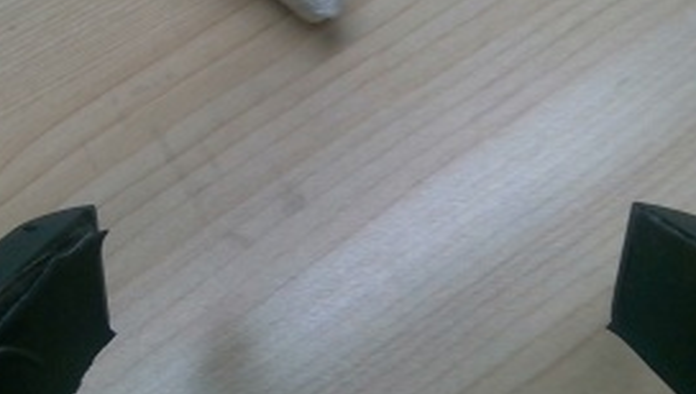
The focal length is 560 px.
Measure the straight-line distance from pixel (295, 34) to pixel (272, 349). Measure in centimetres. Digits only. 8.7
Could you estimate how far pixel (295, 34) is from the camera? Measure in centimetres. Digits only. 15.7
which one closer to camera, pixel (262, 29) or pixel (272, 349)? pixel (272, 349)
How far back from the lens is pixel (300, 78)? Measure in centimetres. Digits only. 15.1
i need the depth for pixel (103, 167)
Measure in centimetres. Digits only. 14.5
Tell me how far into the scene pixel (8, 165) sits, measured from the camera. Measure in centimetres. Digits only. 14.7
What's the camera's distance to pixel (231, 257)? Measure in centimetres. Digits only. 13.3
